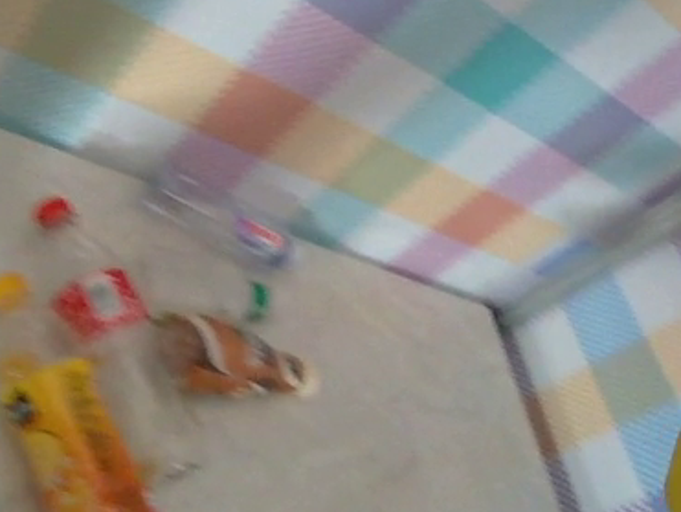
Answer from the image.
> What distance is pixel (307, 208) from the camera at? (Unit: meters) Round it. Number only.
0.82
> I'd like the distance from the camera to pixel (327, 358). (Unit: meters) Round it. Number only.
0.77
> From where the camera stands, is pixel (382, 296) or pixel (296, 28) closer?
pixel (296, 28)
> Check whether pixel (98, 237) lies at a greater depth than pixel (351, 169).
nope
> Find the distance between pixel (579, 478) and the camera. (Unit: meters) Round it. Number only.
0.98
